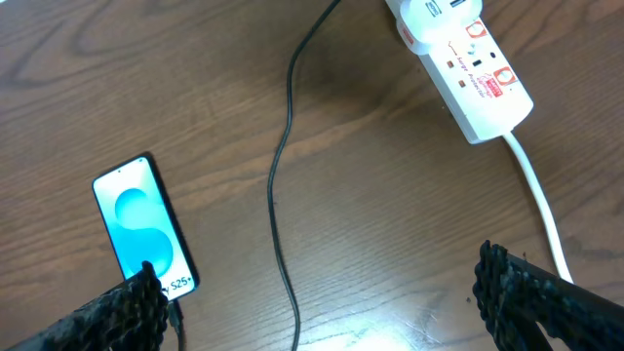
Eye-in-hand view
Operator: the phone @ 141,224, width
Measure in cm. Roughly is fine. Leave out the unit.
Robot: 8
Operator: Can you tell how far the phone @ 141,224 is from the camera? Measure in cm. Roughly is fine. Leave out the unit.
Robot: 34
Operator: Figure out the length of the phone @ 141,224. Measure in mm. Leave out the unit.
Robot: 155
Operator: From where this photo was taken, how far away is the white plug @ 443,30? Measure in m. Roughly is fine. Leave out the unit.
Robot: 0.28
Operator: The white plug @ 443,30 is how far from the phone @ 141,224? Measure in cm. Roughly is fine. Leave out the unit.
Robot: 36
